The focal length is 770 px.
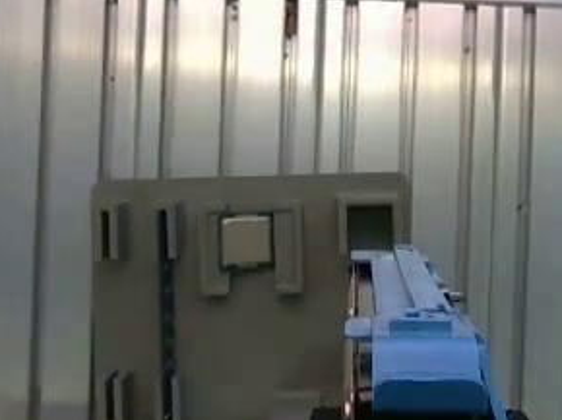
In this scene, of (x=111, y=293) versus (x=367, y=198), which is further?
(x=111, y=293)

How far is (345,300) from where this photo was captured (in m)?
0.508

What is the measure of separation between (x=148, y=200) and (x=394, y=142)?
165mm

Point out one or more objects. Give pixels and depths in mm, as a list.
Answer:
- disk (413, 331): 132 mm
- grey fixture (231, 310): 513 mm

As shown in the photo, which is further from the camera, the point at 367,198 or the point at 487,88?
the point at 487,88

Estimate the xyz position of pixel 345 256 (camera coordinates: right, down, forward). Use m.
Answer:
(0.042, 0.029, 0.497)

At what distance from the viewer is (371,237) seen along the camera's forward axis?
1.596 feet

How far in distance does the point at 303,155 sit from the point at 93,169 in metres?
0.139

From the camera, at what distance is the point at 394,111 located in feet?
1.652

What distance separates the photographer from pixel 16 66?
1.718 feet

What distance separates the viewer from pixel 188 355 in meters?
0.517

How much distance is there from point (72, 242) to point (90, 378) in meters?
0.090

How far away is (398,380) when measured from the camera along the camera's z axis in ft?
0.398

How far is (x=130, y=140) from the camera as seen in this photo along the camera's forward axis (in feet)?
1.708

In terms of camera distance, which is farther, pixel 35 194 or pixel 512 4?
pixel 35 194

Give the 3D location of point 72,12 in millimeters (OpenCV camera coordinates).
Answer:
(-138, -132, 518)

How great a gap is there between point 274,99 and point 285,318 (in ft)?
0.472

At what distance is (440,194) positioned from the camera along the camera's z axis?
0.505 meters
